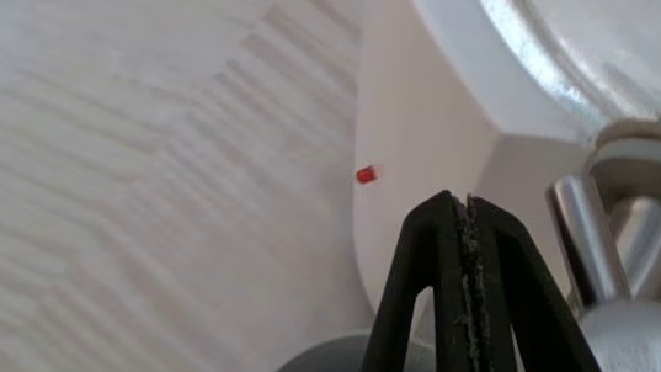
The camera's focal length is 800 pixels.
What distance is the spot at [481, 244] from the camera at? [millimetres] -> 112 millimetres.
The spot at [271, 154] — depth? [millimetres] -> 395 millimetres.
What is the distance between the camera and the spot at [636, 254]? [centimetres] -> 13.5 centimetres.
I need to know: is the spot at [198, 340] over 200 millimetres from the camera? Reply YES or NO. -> YES.
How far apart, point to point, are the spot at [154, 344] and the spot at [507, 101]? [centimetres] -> 26.0 centimetres.
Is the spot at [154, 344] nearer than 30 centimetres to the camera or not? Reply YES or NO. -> NO.
